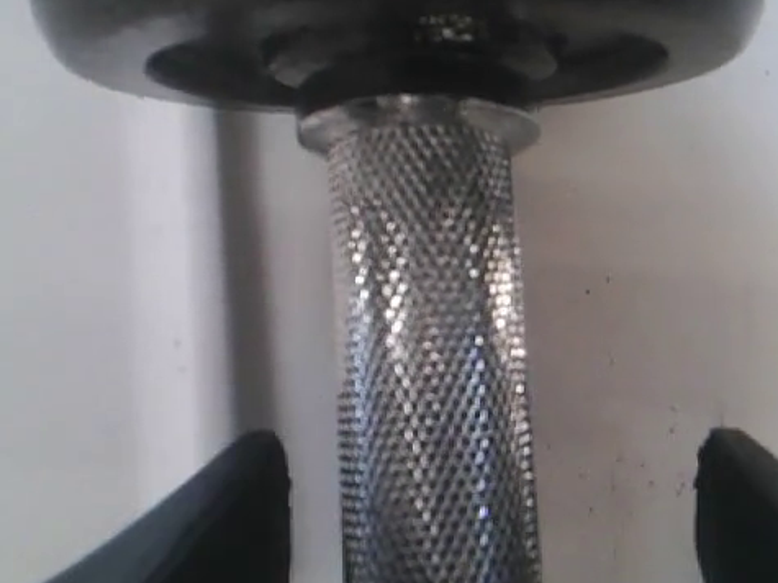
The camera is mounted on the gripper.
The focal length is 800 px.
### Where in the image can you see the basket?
No basket visible

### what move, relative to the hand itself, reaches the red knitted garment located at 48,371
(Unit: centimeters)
Not in the image

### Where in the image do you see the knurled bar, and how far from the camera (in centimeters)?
428,410, 9.7cm

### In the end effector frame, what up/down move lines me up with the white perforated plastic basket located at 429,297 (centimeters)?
No white perforated plastic basket visible

